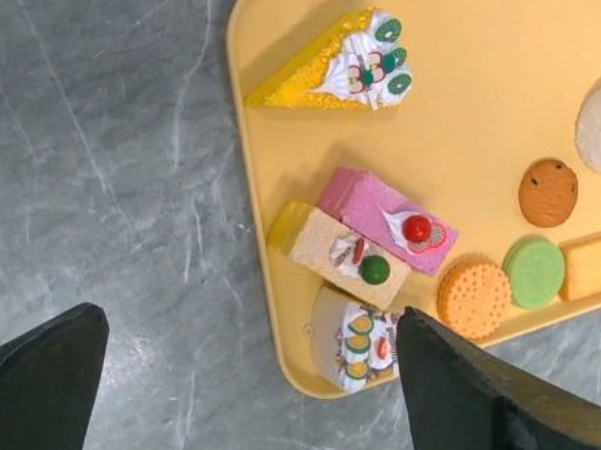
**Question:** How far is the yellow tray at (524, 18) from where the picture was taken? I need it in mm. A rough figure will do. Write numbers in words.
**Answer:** three hundred thirty millimetres

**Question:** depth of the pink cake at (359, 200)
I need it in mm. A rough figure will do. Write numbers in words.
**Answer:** two hundred seventy-nine millimetres

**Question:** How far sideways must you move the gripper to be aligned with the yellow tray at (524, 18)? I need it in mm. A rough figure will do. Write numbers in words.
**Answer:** one hundred forty-eight millimetres to the right

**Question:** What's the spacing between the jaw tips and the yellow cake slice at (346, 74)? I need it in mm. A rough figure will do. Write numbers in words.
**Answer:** one hundred fifty millimetres

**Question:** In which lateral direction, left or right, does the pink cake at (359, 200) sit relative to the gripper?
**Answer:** right

